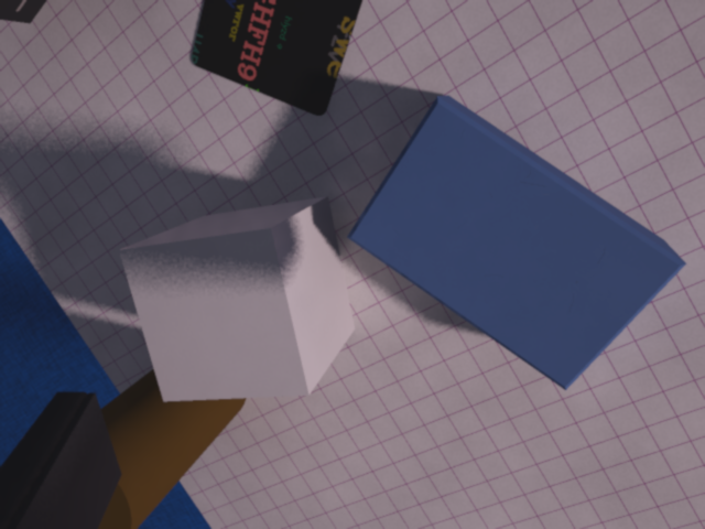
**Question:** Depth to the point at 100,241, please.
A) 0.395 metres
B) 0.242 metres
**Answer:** B

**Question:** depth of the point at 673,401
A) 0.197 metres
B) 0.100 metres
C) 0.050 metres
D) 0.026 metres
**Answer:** A

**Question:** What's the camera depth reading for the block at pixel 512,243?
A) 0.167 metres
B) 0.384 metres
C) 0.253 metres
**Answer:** A

